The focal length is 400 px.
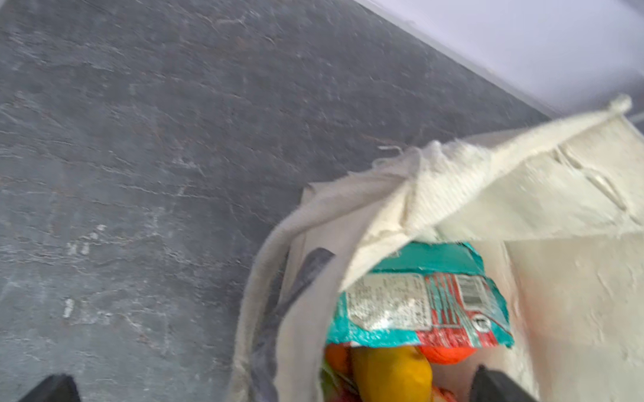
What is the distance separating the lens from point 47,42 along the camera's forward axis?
1.167 ft

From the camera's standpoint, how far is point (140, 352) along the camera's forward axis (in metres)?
0.337

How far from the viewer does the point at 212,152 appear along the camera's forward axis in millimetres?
412

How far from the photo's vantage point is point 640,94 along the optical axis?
2.277 ft

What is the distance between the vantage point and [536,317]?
0.373m

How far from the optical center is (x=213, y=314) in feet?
1.228

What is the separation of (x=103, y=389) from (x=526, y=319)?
14.32 inches

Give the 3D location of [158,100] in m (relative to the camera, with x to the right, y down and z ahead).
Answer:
(-0.174, -0.100, 0.396)

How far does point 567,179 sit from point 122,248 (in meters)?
0.336

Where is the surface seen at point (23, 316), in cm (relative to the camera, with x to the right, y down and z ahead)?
(-24.5, 8.8, 30.0)

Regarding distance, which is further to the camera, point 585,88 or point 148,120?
point 585,88

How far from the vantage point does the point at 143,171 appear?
37.3cm

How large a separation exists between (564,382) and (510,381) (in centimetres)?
31.4

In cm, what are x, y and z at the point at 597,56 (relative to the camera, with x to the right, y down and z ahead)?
(40.1, -20.4, 64.2)

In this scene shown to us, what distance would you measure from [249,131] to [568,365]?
0.345 m

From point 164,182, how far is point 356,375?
24.0 centimetres

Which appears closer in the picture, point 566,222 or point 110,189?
point 566,222

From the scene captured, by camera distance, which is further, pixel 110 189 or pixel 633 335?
pixel 110 189

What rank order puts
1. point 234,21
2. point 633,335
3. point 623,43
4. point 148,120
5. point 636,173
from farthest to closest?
point 623,43, point 234,21, point 148,120, point 633,335, point 636,173

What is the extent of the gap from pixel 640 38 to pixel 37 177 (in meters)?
0.771

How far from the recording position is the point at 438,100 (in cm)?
59.5

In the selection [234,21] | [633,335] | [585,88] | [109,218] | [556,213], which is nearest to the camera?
[556,213]

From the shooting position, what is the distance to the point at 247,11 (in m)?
0.479
